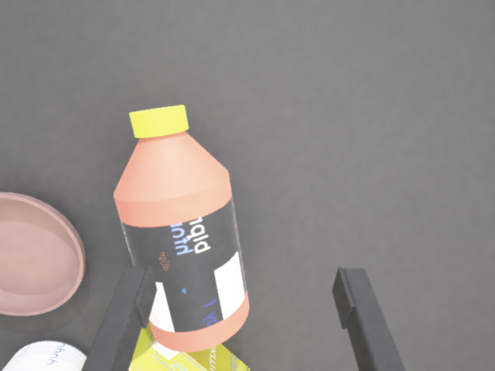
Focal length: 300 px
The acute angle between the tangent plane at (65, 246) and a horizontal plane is 0 deg.
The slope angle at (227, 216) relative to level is 64 deg.
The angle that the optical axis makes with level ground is 72 deg.
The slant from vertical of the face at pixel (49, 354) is 0 deg.
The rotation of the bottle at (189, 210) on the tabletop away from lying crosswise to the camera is 82 deg.
